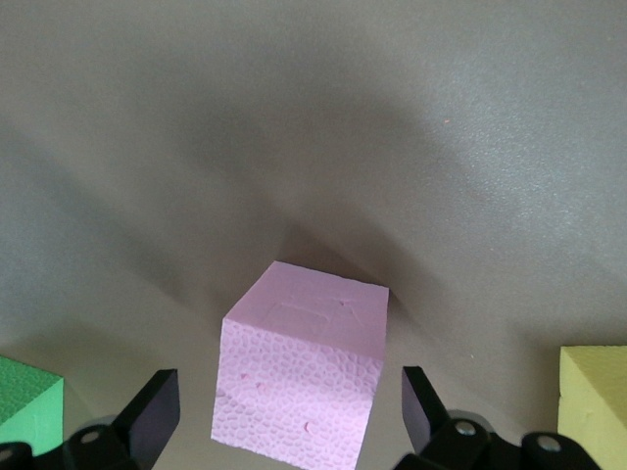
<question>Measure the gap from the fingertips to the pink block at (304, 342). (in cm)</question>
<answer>4.1 centimetres.</answer>
